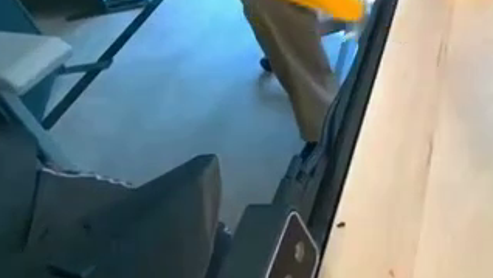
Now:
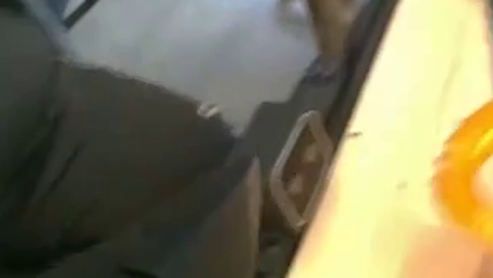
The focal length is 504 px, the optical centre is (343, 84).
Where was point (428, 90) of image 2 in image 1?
[407, 174]
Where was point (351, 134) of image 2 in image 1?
[338, 224]
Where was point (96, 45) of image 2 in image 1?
[79, 142]
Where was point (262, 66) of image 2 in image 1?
[248, 145]
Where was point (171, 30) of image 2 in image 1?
[154, 119]
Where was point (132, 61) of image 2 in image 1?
[117, 154]
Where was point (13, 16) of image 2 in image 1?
out of view
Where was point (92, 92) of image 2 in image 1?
[79, 198]
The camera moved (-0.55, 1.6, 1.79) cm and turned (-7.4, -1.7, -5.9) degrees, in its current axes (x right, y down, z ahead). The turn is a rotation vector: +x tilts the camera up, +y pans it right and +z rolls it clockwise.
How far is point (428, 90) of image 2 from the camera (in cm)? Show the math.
In image 1: (407, 174)
Lens distortion: small
Without the rotation = (407, 174) rotated by (7.4, 1.7, 5.9) degrees = (415, 115)
Disparity in y = 115 − 90 = 25 px
Pixels from centre = 115 − 84 = 31 px
Depth = (focal length × move down − pixels from centre × move ahead) / disparity = (504 × 1.6 − 31 × 1.79) / 25 = (806.4 − 55.49) / 25 = 750.91 / 25 = 30.0 cm
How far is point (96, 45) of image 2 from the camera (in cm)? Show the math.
In image 1: (79, 142)
Lens distortion: small
Without the rotation = (79, 142) rotated by (7.4, 1.7, 5.9) degrees = (97, 50)
Disparity in y = 50 − 45 = 5 px, too small to triangulate
Depth by eye ≈ 178.4 cm
